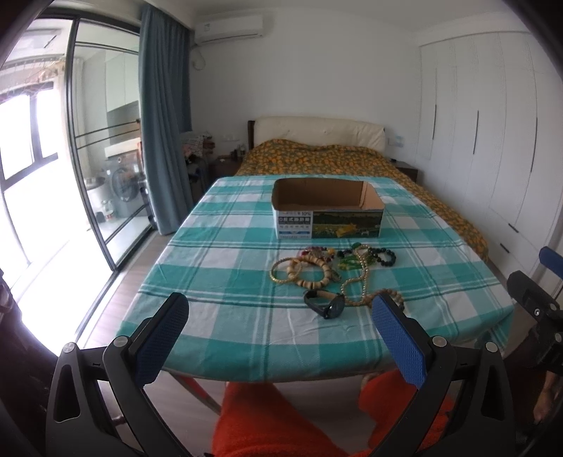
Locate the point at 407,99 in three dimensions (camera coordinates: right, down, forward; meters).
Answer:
(1.785, -1.866, 2.215)

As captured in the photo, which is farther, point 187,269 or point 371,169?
point 371,169

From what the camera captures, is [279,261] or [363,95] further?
[363,95]

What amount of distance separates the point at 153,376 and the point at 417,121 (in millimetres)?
3504

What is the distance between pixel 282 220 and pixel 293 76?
8.304 feet

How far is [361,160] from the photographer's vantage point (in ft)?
7.474

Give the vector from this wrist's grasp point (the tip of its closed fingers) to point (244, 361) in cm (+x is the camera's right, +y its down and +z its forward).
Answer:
(-5.1, 15.3, 14.5)

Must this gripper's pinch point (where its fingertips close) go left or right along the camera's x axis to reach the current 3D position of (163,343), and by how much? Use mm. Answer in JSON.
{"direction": "left", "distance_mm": 52}

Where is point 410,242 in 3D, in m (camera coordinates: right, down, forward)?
(0.359, 0.027, 0.520)

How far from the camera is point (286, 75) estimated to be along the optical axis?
2.169m

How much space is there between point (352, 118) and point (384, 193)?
2.141m

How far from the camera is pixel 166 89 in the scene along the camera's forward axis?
1.499 metres

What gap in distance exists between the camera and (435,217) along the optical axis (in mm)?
638

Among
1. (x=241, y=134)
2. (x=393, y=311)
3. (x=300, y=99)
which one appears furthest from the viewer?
(x=241, y=134)

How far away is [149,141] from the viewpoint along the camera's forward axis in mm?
1548

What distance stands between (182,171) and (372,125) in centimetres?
230.8

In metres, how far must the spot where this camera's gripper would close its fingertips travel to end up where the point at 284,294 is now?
0.276

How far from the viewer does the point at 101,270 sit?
1403mm

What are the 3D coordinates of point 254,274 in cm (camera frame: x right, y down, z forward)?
(-5.2, 8.5, 44.4)

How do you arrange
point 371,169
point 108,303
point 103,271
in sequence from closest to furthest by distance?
point 108,303, point 103,271, point 371,169

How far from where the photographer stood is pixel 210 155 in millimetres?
2581

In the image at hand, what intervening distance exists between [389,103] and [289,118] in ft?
4.657

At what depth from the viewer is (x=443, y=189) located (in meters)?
2.117

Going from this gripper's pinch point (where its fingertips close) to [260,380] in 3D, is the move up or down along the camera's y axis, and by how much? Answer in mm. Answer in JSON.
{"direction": "down", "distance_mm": 180}

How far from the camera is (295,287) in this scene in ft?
1.336

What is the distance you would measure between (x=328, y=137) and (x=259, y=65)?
128.9cm

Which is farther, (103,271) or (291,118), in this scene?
(291,118)
